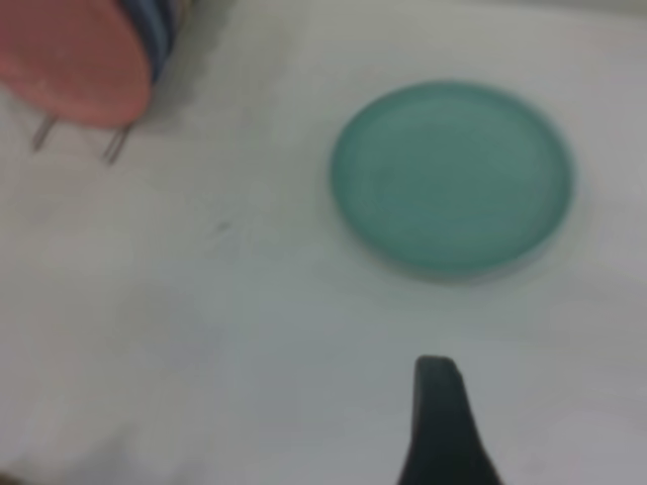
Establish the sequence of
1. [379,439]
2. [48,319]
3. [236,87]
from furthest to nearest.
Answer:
[236,87] → [48,319] → [379,439]

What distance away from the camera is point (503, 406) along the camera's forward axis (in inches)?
17.23

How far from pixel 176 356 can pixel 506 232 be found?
285 millimetres

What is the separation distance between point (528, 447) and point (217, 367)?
23.3 cm

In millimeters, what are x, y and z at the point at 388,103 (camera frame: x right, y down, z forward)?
(67, -137, 584)

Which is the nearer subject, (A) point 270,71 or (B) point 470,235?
(B) point 470,235

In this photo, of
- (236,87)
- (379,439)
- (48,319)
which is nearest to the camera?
(379,439)

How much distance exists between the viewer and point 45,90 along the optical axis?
60.3 cm

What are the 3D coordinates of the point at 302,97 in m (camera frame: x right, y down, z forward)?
(-0.015, -0.151, 0.618)

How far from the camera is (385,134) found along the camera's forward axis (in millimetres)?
574

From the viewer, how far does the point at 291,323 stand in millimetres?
493

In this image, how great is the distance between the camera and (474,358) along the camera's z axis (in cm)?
45.9

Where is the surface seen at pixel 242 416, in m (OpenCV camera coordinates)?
(-0.057, 0.126, 0.460)

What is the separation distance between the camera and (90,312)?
52.3 cm

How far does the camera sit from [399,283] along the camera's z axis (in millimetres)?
499

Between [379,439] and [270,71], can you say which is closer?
[379,439]

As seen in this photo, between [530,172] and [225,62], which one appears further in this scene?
[225,62]

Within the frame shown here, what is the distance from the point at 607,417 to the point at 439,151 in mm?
259

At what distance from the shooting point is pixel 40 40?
55.4cm

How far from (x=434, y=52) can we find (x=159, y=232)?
32.7cm

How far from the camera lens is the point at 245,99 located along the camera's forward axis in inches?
24.69

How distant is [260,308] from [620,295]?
27.8 centimetres

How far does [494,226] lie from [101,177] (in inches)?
14.55
